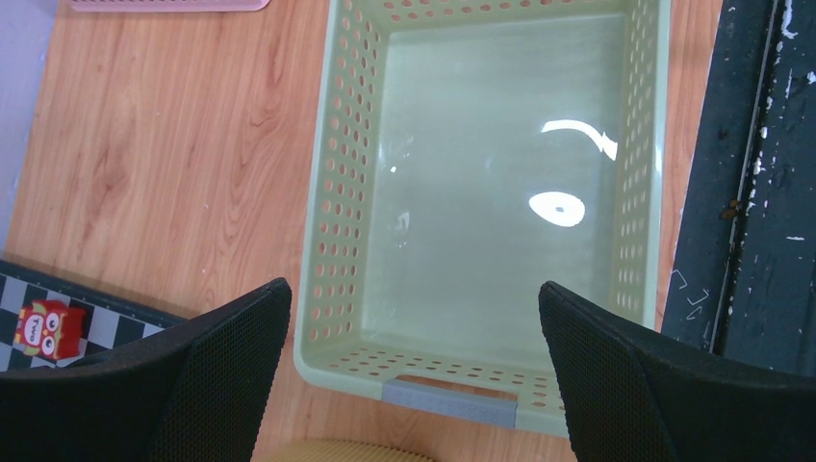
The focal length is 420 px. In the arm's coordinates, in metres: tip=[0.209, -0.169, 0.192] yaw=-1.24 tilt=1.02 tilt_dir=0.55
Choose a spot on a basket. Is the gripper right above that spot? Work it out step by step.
Basket: at (488, 182)
Going straight down, the gripper lands at: (494, 285)
Offset right in the picture ≈ -0.004 m
Offset up in the picture ≈ 0.081 m
Picture right, in the arm's axes = (cos(yaw), sin(yaw)) = (cos(-1.24), sin(-1.24)) = (0.325, -0.946)
Picture up, in the arm's axes = (-sin(yaw), cos(yaw)) = (0.946, 0.325)
Move = offset right × picture right + offset up × picture up = -0.004 × (0.325, -0.946) + 0.081 × (0.946, 0.325) = (0.075, 0.030) m
Target = tip + move = (0.209, -0.169) + (0.075, 0.030) = (0.284, -0.139) m
Length of the move = √(0.075² + 0.030²) = 0.081 m
Lined up (within 0.02 m)? 0.081 ≥ 0.02, so no
